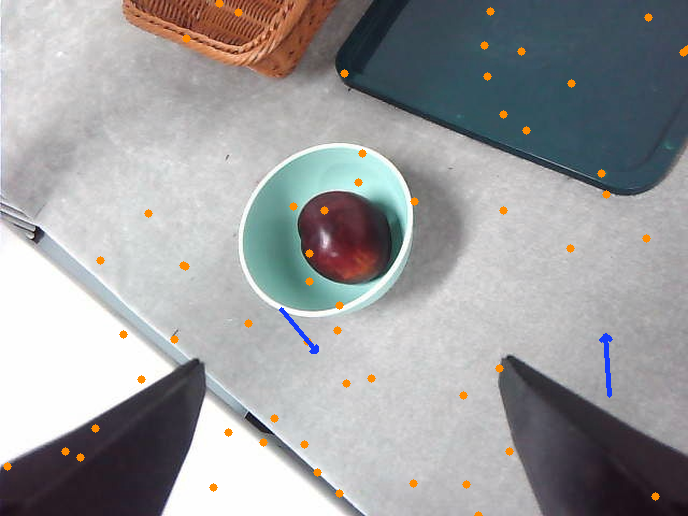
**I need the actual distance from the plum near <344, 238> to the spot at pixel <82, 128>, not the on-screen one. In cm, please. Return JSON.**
{"estimate_cm": 36.1}

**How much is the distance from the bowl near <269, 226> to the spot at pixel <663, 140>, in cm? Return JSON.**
{"estimate_cm": 26.4}

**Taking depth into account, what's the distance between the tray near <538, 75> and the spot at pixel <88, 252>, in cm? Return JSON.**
{"estimate_cm": 40.6}

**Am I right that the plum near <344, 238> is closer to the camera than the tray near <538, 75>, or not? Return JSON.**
{"estimate": true}

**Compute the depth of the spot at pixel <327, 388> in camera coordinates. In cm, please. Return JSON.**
{"estimate_cm": 33.3}

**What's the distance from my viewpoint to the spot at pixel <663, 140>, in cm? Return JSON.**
{"estimate_cm": 30.8}

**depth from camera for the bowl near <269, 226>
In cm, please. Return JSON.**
{"estimate_cm": 34.5}

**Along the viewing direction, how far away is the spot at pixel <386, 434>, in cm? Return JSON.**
{"estimate_cm": 31.0}

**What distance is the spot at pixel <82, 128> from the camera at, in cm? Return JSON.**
{"estimate_cm": 50.3}

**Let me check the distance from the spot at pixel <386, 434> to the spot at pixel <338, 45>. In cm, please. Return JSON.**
{"estimate_cm": 32.4}

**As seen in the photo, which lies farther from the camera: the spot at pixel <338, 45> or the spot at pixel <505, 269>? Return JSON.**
{"estimate": "spot at pixel <338, 45>"}

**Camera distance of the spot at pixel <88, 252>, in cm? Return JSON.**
{"estimate_cm": 44.4}

